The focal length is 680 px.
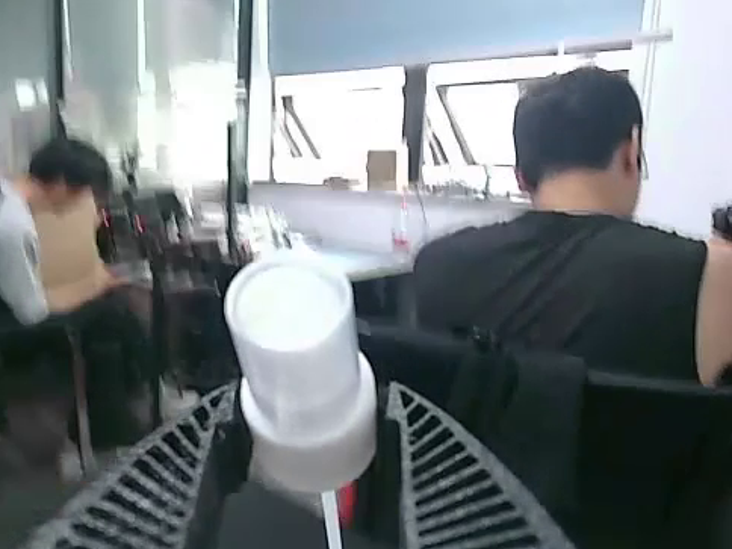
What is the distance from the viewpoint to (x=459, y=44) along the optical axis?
95.73 inches

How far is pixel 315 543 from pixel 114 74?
2.54 m

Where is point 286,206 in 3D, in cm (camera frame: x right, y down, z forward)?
(-33.9, -29.1, 291.7)

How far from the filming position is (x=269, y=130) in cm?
288.1

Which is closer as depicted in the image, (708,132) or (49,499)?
(49,499)

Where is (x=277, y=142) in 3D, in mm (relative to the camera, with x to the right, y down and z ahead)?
(-374, -558, 2890)

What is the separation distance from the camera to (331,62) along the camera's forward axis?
2.70 metres

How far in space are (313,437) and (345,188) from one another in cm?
268.8

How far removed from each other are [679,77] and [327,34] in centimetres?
128.9

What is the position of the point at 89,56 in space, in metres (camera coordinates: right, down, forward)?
(-1.079, -0.853, 2.631)

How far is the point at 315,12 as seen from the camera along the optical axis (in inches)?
106.96

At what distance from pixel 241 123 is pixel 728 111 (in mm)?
1769

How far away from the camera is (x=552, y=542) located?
0.293 ft

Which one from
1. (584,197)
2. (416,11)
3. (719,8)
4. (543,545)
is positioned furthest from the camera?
(416,11)

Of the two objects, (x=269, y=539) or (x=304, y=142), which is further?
(x=304, y=142)

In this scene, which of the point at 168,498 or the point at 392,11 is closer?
the point at 168,498

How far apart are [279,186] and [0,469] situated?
1571mm

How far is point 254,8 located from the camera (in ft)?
9.04

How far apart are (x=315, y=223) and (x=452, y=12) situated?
963 mm

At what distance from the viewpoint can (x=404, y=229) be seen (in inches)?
104.96

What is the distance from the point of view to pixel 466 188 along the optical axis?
2.55 m

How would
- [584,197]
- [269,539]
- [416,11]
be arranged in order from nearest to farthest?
[269,539] → [584,197] → [416,11]

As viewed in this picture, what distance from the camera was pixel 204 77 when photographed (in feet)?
9.31
